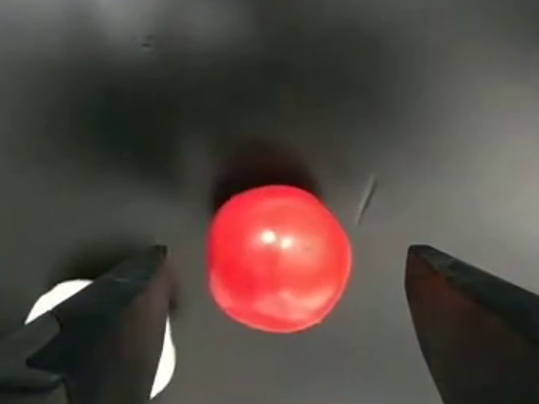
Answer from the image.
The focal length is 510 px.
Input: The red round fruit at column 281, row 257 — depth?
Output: Approximately 104 millimeters
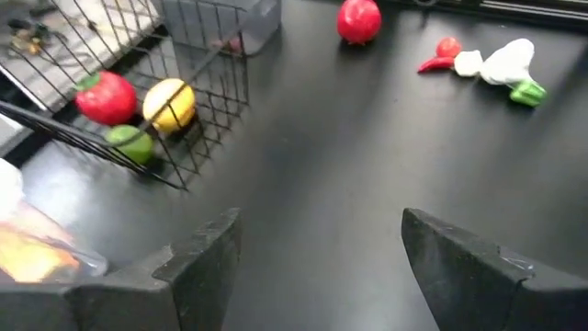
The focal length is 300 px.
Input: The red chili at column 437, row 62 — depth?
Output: Approximately 437 millimeters
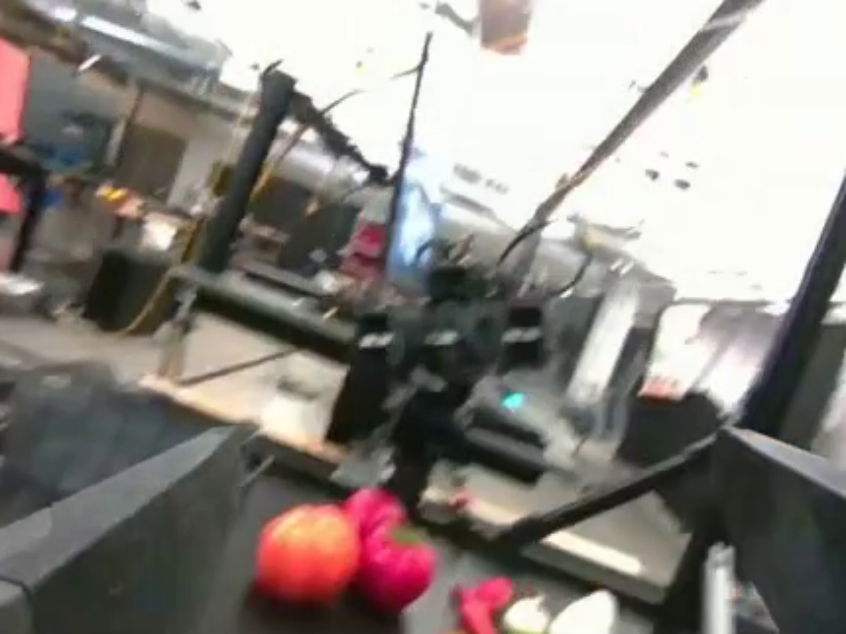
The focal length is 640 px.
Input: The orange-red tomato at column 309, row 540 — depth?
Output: Approximately 495 millimeters
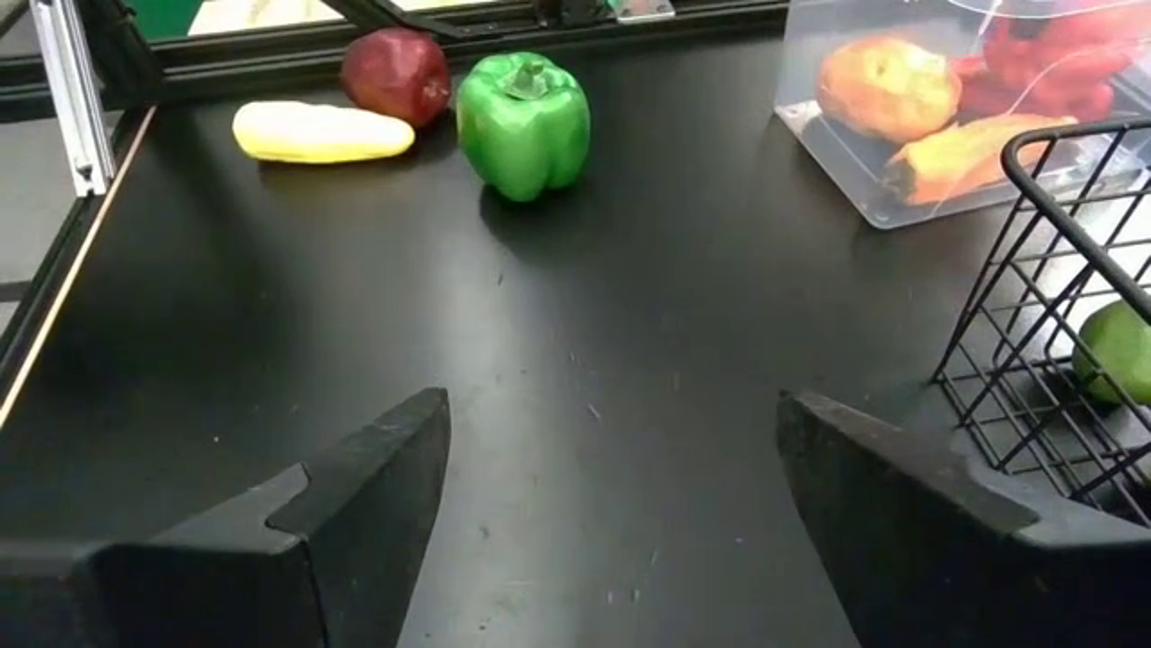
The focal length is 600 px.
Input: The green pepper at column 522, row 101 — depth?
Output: Approximately 340 millimeters
